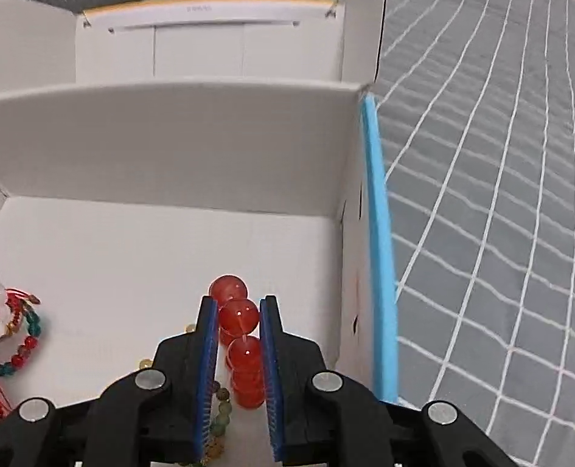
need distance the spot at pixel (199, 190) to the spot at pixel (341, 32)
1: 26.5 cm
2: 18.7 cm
1
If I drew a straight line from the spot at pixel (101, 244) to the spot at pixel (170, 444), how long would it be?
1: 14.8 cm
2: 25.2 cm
2
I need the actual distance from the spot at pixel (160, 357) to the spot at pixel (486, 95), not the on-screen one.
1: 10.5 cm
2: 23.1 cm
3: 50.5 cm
3
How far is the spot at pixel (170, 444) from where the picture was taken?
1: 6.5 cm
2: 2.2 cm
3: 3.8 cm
1
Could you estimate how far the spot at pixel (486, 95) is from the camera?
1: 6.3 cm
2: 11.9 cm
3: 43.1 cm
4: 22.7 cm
3
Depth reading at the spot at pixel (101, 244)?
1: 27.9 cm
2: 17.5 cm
1
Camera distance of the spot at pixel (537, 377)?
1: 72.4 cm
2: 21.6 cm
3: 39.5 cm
2
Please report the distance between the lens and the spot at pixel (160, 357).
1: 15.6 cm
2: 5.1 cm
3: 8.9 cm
3
